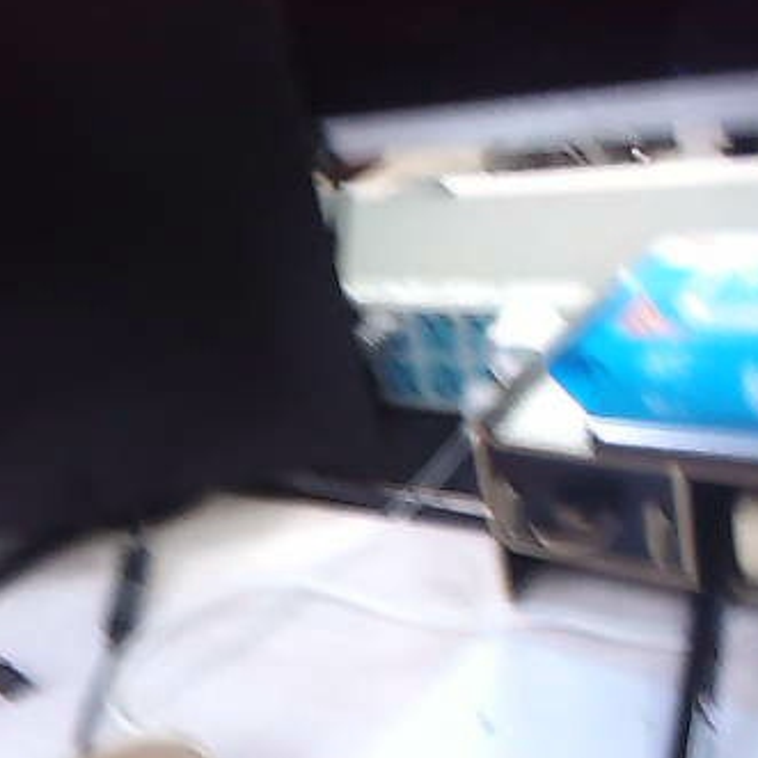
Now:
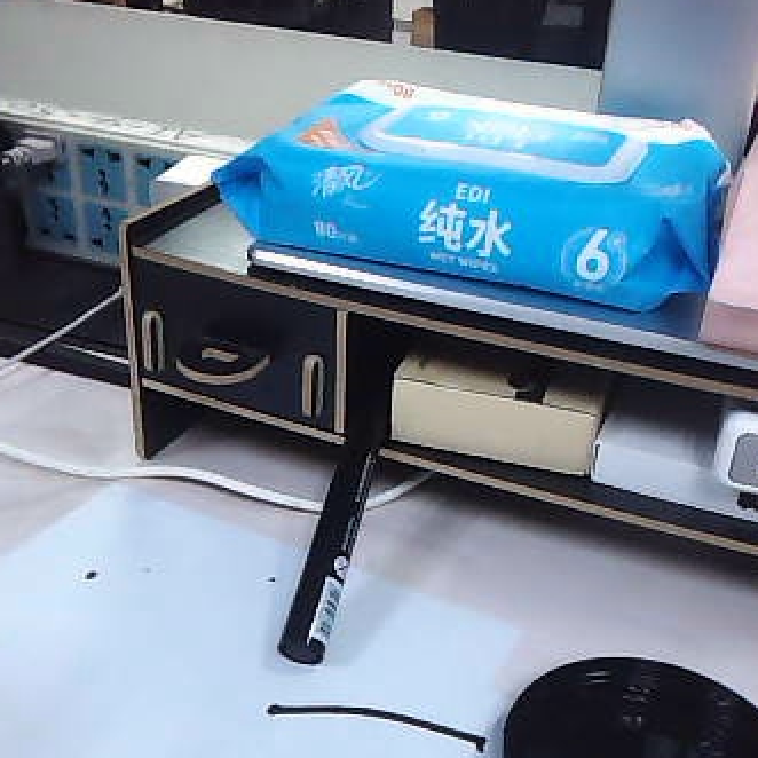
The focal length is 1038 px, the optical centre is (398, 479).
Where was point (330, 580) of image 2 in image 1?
[704, 727]
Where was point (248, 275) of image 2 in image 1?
[592, 457]
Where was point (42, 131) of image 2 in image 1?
[383, 308]
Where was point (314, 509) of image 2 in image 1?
[675, 649]
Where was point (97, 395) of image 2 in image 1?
[461, 542]
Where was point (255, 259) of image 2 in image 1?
[595, 440]
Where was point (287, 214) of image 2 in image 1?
[618, 394]
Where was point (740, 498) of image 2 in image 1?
out of view
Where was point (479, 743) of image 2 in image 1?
out of view
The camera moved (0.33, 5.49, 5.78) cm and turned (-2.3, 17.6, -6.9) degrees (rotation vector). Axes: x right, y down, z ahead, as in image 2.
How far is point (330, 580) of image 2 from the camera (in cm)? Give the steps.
Match in image 1: (704, 727)
Lens distortion: small
Without the rotation = (704, 727) rotated by (2.3, -17.6, 6.9) degrees = (348, 689)
Disparity in y = 689 - 580 = 109 px
Pixels from centre = 689 - 479 = 210 px
Depth = (focal length * move down - pixels from centre * move ahead) / disparity = (1038 * 5.49 - 210 * 5.78) / 109 = (5698.62 - 1213.8) / 109 = 4484.82 / 109 = 41.1 cm
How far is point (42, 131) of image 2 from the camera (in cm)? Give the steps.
Match in image 1: (383, 308)
Lens distortion: small
Without the rotation = (383, 308) rotated by (2.3, -17.6, 6.9) degrees = (77, 234)
Disparity in y = 234 - 131 = 103 px
Pixels from centre = 234 - 479 = -245 px
Depth = (focal length * move down - pixels from centre * move ahead) / disparity = (1038 * 5.49 - (-245) * 5.78) / 103 = (5698.62 - (-1416.1)) / 103 = 7114.72 / 103 = 69.1 cm
